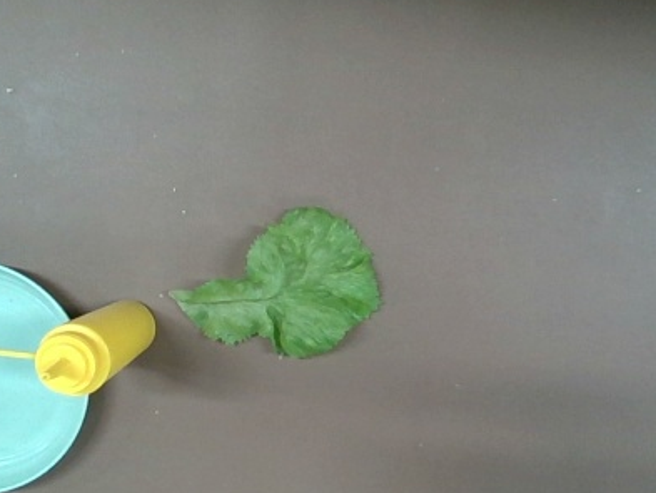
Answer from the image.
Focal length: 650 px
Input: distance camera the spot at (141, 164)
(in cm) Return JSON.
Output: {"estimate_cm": 54.8}
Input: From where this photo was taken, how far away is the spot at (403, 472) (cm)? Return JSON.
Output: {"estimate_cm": 55.8}
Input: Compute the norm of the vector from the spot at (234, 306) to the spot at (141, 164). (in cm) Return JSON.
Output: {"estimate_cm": 14.2}
